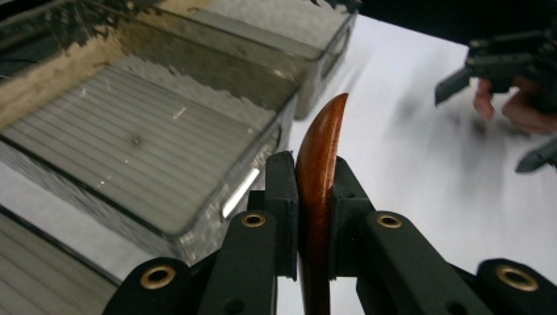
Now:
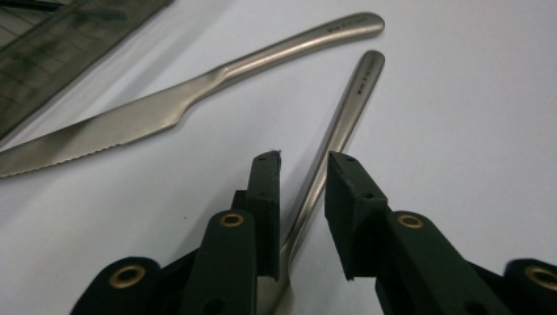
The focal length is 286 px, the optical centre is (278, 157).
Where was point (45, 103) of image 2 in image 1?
out of view
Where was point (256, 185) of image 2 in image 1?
on the gripper
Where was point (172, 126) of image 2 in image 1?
out of view
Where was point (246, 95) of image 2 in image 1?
out of view
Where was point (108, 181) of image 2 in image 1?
out of view
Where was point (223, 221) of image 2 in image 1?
on the gripper
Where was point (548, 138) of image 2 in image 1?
out of view
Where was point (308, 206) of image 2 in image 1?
out of view
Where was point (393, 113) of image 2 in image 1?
out of view
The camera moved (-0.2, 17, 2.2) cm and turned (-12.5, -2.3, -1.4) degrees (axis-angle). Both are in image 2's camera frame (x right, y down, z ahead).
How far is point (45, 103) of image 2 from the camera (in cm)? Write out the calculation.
Match in image 1: out of view, so can't triangulate
Estimated depth ≈ 13.9 cm
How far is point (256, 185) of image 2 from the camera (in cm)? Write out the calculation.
Match in image 1: it moves with the camera, so can't triangulate
Estimated depth ≈ 8.1 cm
